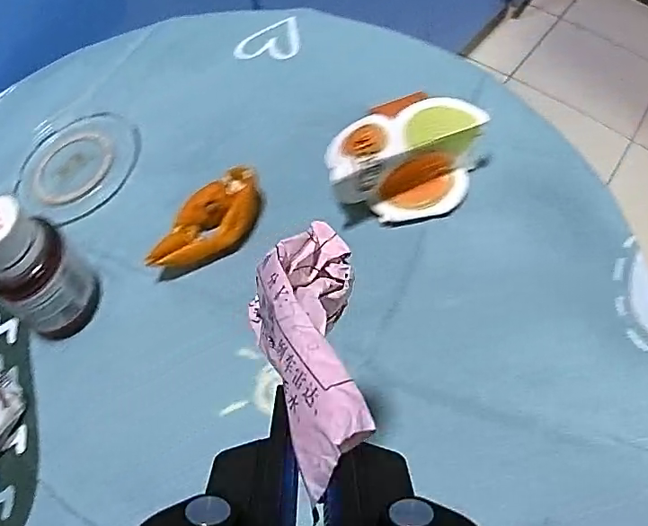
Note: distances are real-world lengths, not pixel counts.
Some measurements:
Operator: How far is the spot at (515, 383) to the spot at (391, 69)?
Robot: 19.6cm.
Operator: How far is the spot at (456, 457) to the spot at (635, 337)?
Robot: 9.5cm.
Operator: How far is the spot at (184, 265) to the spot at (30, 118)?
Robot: 19.5cm.
